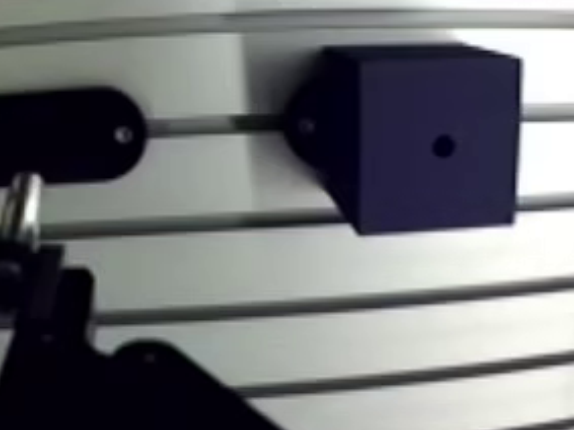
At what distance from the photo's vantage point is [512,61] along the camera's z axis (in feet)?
1.05

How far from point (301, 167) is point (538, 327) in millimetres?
178

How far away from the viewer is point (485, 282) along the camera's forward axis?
0.43m

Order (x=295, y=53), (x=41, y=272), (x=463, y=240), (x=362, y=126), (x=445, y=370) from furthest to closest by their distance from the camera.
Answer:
(x=445, y=370) → (x=463, y=240) → (x=295, y=53) → (x=362, y=126) → (x=41, y=272)

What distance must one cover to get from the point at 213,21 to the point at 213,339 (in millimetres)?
167

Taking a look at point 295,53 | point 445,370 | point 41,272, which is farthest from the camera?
point 445,370

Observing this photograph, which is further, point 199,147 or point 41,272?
point 199,147

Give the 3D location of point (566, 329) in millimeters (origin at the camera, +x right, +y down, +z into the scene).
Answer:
(172, 69, 448)

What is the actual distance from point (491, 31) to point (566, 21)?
4.9 cm

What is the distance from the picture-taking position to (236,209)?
15.46 inches

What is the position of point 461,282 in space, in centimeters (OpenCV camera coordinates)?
(9.8, 3.8, 42.7)

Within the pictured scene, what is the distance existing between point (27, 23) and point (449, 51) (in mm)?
197

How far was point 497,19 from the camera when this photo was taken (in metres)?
0.39

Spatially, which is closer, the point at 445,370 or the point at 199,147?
the point at 199,147

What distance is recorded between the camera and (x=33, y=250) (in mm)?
174

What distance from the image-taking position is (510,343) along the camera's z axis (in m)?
0.44

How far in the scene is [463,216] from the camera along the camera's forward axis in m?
0.34

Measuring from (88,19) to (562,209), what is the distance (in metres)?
0.28

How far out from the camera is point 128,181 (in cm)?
38.0

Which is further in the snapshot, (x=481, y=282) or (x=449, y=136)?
(x=481, y=282)

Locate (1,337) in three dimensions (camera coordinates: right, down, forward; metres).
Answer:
(-0.150, 0.066, 0.389)

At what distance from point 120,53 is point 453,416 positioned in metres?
0.28

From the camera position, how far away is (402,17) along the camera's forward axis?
0.38m
